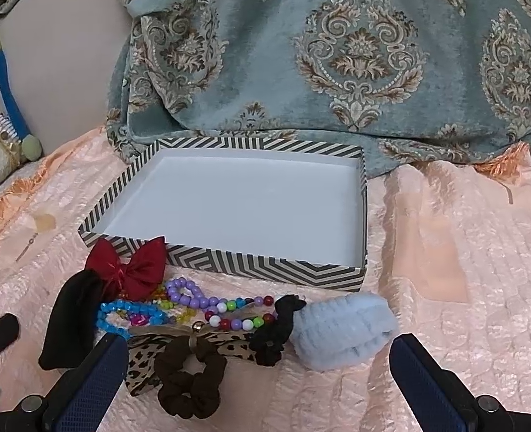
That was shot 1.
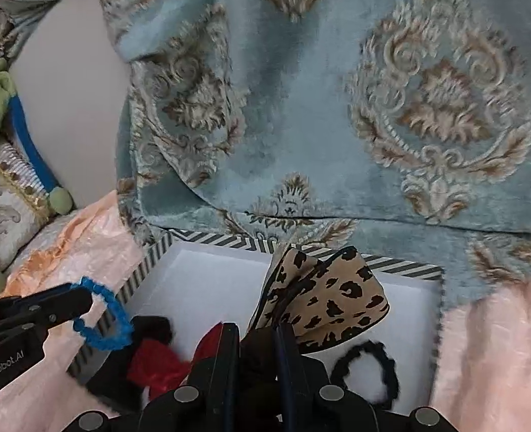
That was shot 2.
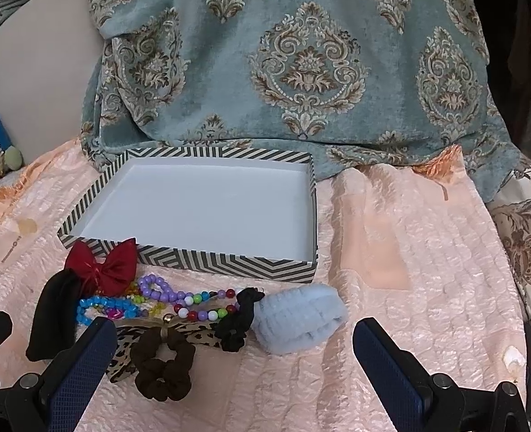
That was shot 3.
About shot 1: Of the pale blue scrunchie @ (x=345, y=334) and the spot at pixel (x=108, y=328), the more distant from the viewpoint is the spot at pixel (x=108, y=328).
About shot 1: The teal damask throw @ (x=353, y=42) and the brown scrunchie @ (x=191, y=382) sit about 511 mm from each other.
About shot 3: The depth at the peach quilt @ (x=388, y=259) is 326 mm.
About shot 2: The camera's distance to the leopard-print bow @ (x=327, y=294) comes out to 137 mm.
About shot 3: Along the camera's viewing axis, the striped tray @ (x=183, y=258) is 291 mm out.
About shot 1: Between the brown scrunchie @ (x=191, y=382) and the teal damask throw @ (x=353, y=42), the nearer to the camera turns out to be the brown scrunchie.
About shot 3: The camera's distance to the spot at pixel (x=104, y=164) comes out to 482 mm.
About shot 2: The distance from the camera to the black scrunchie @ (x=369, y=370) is 232 mm.
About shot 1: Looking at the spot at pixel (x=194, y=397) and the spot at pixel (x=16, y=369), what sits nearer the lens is the spot at pixel (x=194, y=397).
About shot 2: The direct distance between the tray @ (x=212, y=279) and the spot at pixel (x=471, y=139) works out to 333 mm.
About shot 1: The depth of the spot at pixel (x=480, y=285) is 273 mm.
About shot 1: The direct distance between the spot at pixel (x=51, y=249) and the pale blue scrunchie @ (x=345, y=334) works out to 357 mm.
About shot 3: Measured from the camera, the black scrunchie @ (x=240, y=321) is 213 mm away.
